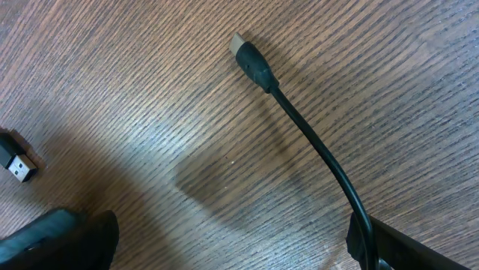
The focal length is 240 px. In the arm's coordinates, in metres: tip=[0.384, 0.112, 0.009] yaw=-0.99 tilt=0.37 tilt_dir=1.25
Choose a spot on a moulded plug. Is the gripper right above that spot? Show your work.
Moulded plug: pixel (251, 58)
Spot straight below the gripper: (246, 203)
Offset right in the image ~ 0.003 m
Offset up in the image ~ 0.064 m
Image right, in the arm's axes = (cos(yaw), sin(yaw)) = (cos(-0.99), sin(-0.99)) = (0.549, -0.836)
Image up, in the arm's axes = (-sin(yaw), cos(yaw)) = (0.836, 0.549)
Move = offset right * image right + offset up * image up = 0.003 * (0.549, -0.836) + 0.064 * (0.836, 0.549) = (0.055, 0.033) m
Target = tip + move = (0.384, 0.112) + (0.055, 0.033) = (0.439, 0.145) m
Length of the move = sqrt(0.055**2 + 0.033**2) = 0.064 m
Lined up (within 0.02 m)? 0.064 >= 0.02, so no
